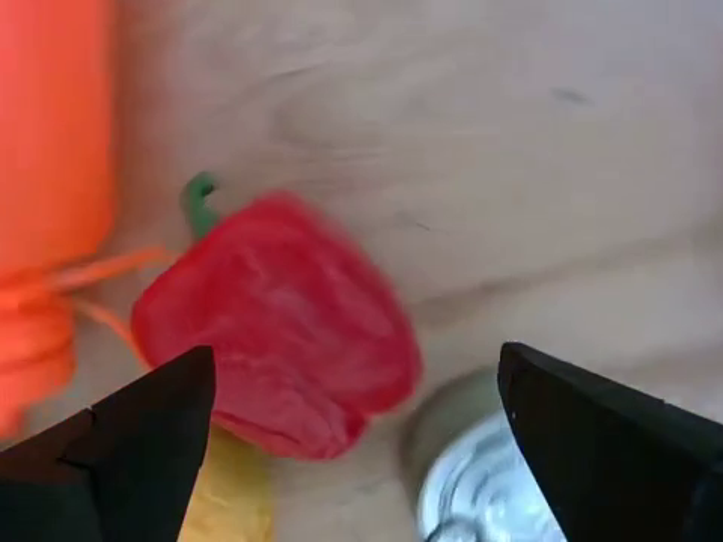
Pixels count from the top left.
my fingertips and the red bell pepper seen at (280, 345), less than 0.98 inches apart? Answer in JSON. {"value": false}
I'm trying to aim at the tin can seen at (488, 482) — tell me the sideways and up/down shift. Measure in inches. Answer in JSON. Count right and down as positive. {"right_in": 2.1, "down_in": 2.9}
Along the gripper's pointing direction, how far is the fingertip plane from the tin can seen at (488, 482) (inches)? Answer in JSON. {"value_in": 1.6}
